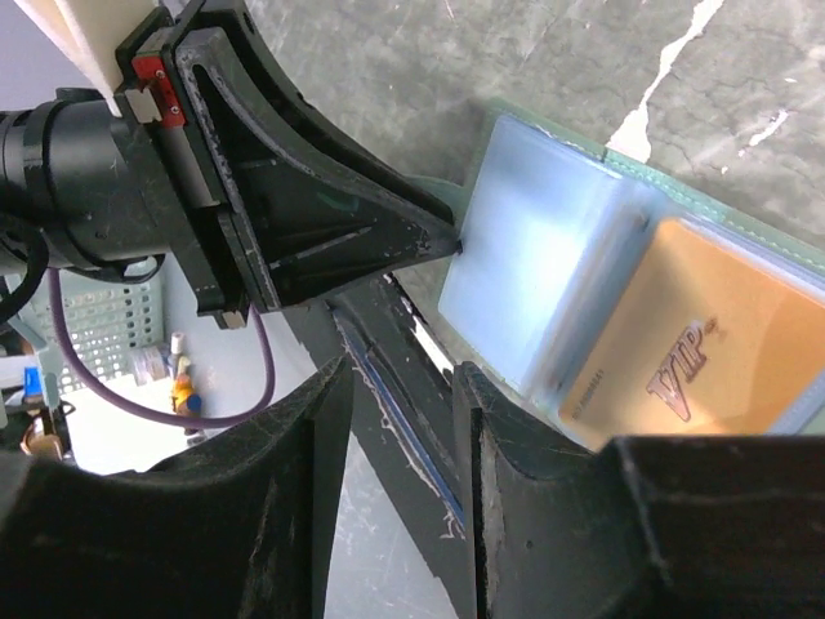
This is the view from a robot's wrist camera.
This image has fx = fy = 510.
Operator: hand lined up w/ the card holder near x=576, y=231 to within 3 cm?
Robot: Nope.
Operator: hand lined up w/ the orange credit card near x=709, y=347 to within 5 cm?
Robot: Nope.
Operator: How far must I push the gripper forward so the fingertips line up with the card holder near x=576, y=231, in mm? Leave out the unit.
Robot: 51
